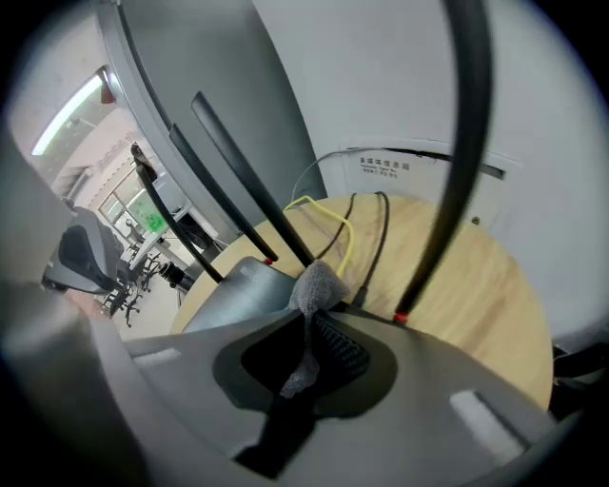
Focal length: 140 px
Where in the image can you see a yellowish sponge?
I don't see the yellowish sponge anywhere in the frame.
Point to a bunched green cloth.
I don't see the bunched green cloth anywhere in the frame.
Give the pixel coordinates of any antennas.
(251, 179)
